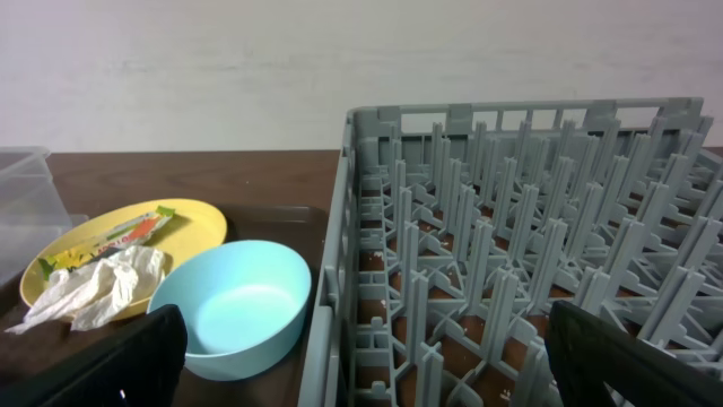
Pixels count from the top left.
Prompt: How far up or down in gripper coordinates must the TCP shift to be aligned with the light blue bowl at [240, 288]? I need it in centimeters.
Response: 14.1 cm down.

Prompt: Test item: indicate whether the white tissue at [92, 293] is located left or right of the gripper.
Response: Left.

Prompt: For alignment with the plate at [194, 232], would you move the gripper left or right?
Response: Left.

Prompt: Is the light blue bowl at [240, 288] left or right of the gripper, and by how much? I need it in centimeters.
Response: 11.0 cm left.

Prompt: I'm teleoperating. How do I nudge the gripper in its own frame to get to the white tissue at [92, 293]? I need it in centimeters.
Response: 23.3 cm left, 13.2 cm down and 18.1 cm forward.

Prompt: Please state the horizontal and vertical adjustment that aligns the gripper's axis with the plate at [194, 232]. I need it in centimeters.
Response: 19.5 cm left and 14.1 cm down.

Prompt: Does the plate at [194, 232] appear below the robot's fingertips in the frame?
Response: No.

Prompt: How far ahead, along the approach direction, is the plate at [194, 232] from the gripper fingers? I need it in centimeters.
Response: Approximately 30.5 cm.

